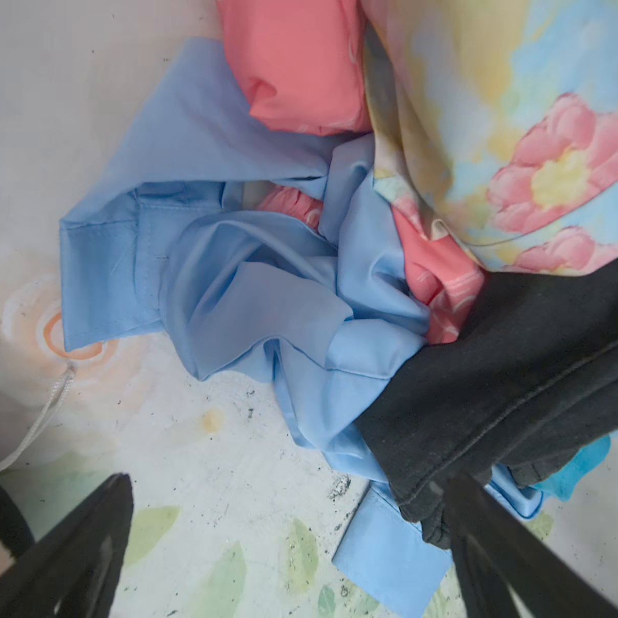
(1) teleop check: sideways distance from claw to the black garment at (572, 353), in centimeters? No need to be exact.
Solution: Right: 12 cm.
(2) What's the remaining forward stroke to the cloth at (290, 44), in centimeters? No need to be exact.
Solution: Roughly 12 cm.
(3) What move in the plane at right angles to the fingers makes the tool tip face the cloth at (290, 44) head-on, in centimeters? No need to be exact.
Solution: Right: 0 cm, then up: 11 cm.
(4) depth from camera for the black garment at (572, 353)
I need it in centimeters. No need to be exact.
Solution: Roughly 15 cm.
